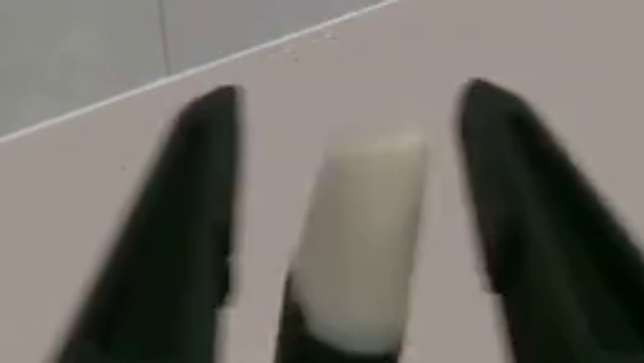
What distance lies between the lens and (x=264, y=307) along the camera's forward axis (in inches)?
19.35

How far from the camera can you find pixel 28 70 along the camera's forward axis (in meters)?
0.598

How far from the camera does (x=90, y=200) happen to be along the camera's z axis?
576 mm

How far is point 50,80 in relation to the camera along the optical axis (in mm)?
615
